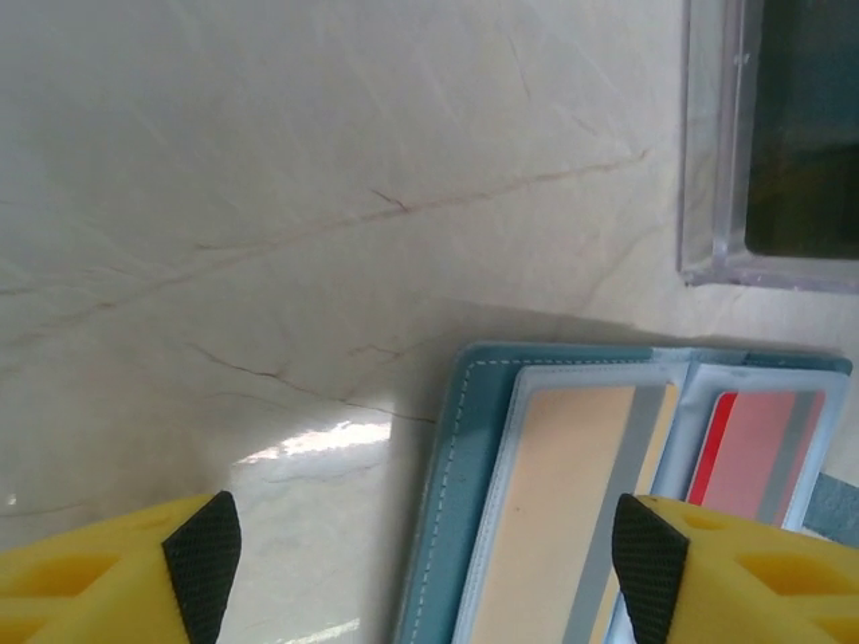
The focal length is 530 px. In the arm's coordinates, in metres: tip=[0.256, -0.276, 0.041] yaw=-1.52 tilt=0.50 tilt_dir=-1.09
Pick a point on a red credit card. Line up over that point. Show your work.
Red credit card: at (761, 430)
Going straight down, the gripper lands at: (376, 463)
Error right in the picture ≈ 0.121 m
Error up in the picture ≈ -0.015 m (measured parallel to the ground, though from here the point appears above the landing spot)
Picture right, in the arm's axes = (cos(yaw), sin(yaw)) = (cos(-1.52), sin(-1.52)) = (0.051, -0.999)
Picture up, in the arm's axes = (-sin(yaw), cos(yaw)) = (0.999, 0.051)
Move = error right * picture right + error up * picture up = 0.121 * (0.051, -0.999) + (-0.015) * (0.999, 0.051) = (-0.009, -0.122) m
Goal = tip + move = (0.256, -0.276) + (-0.009, -0.122) = (0.247, -0.398) m
Length of the move = sqrt((-0.009)^2 + (-0.122)^2) = 0.122 m
Lined up already (within 0.02 m)? 0.122 >= 0.02, so no
